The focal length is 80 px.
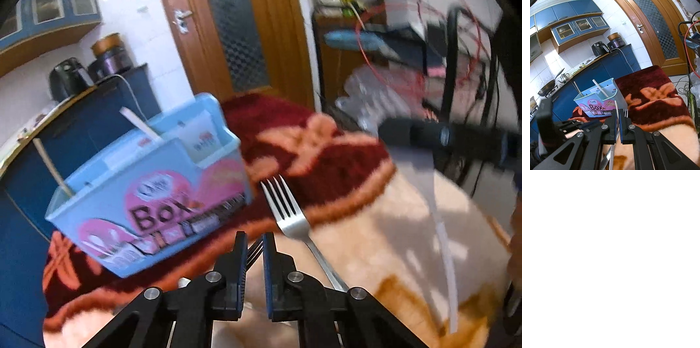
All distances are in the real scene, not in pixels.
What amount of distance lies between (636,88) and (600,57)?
2.658ft

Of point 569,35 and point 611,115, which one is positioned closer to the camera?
point 611,115

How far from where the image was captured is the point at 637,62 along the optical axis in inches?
60.90

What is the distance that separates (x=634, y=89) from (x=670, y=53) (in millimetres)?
1149

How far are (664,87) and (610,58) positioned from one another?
0.998 m

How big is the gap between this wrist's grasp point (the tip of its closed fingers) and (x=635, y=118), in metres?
0.105

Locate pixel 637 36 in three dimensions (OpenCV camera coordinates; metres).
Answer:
(0.403, -0.869, 1.211)

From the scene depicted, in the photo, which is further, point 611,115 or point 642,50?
point 642,50

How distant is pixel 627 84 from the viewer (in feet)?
1.356

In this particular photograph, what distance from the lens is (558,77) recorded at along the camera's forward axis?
106.0 cm

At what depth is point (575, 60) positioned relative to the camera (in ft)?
4.153

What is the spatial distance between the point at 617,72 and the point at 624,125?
1145mm

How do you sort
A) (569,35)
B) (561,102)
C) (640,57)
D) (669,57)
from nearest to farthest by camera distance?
1. (561,102)
2. (569,35)
3. (669,57)
4. (640,57)

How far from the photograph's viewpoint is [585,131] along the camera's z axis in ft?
0.497

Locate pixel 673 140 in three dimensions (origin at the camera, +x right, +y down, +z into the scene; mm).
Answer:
(116, 106, 97)

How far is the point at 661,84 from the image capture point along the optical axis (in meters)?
0.264

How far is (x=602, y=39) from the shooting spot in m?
1.624

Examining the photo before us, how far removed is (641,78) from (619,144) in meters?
0.322

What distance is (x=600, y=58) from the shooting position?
1.014m

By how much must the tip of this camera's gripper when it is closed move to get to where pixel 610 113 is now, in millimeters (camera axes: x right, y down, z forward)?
(-22, 56, 149)

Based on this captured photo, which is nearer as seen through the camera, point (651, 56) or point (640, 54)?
point (651, 56)

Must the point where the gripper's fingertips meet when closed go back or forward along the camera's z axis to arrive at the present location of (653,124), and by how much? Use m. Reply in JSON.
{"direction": "forward", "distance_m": 0.032}

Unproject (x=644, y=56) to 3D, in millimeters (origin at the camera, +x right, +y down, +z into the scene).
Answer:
(558, -558, 1382)

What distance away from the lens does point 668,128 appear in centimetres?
12.8

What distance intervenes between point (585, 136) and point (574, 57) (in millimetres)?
1484

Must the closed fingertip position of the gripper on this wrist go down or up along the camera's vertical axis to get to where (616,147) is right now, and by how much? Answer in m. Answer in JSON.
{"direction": "down", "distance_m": 0.104}

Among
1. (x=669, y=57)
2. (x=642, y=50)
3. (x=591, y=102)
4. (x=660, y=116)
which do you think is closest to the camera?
(x=660, y=116)
